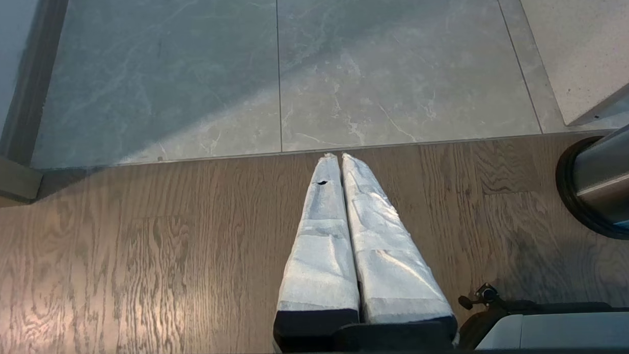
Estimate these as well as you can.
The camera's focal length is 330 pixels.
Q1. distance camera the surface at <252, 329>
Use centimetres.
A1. Somewhere near 64.2 centimetres.

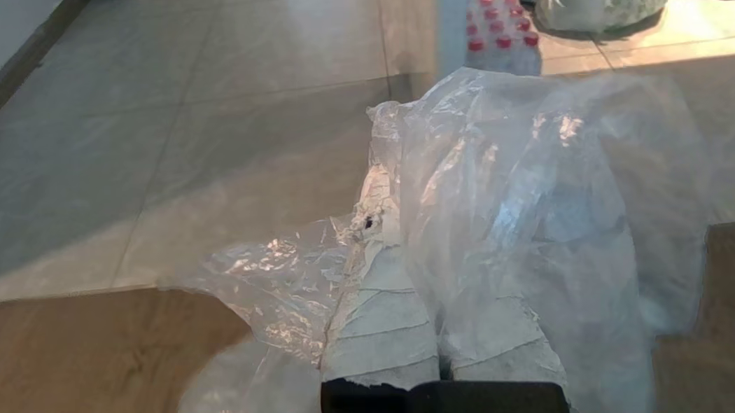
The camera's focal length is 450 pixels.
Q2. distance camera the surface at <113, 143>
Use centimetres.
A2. Somewhere near 124.3 centimetres.

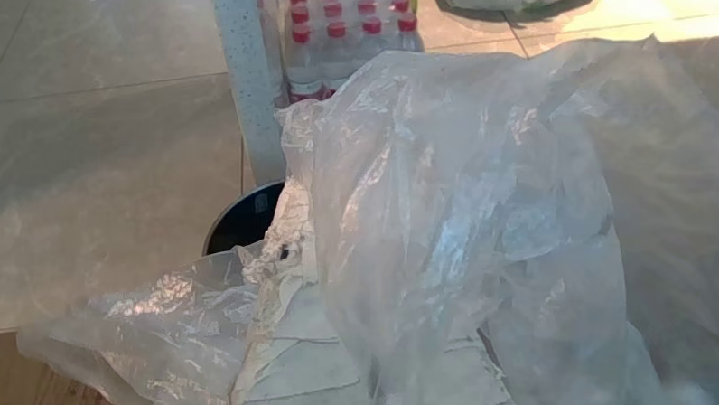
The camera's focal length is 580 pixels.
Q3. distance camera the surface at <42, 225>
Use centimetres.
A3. Somewhere near 99.7 centimetres.

